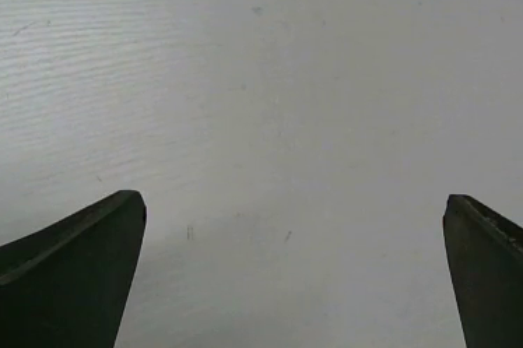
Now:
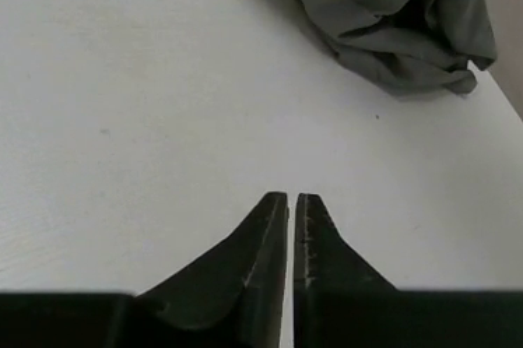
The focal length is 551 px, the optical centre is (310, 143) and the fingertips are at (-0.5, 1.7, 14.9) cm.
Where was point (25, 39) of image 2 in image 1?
out of view
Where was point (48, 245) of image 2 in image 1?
[182, 138]
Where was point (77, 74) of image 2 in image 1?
out of view
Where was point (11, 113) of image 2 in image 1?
out of view
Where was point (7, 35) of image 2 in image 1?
out of view
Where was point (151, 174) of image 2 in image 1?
[299, 66]
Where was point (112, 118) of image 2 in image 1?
out of view
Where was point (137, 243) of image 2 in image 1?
[273, 147]
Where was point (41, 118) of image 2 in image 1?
out of view
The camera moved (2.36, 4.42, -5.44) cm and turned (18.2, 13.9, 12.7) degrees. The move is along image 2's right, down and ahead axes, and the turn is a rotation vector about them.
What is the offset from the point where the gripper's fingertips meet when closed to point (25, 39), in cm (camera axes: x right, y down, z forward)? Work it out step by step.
Same point in image 1: out of view, so can't triangulate
Estimated depth ≈ 33.5 cm
Right of the camera ≈ -17.5 cm
Down from the camera ≈ -6.4 cm
From the fingertips = (right, down, depth) - fingertips = (-17.5, -6.4, 33.5) - (-0.5, 1.7, 14.9) = (-17.0, -8.1, 18.6) cm
Would closing now pinch that exact spot? no
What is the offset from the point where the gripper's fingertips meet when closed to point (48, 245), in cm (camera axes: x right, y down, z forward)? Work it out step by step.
Same point in image 1: (182, 138)
Lens distortion: small
With the camera's turn undone = (182, 138) rotated by (-18.2, -13.9, -12.7) degrees = (40, 377)
Disparity in y = 377 - 245 = 132 px
Pixels from centre = 377 - 143 = 234 px
Depth = (focal length × move down - pixels from centre × move ahead) / disparity = (551 × 4.42 - 234 × (-5.44)) / 132 = (2435.42 - (-1272.96)) / 132 = 3708.38 / 132 = 28.1 cm
Right of the camera = (x - centre x) × depth / focal length = (48 - 310) × 28.1 / 551 = -13.4 cm
Down from the camera = (y - centre y) × depth / focal length = (245 - 143) × 28.1 / 551 = 5.2 cm
From the fingertips = (right, down, depth) - fingertips = (-13.4, 5.2, 28.1) - (-0.5, 1.7, 14.9) = (-12.9, 3.5, 13.2) cm
Would closing now pinch that exact spot? no
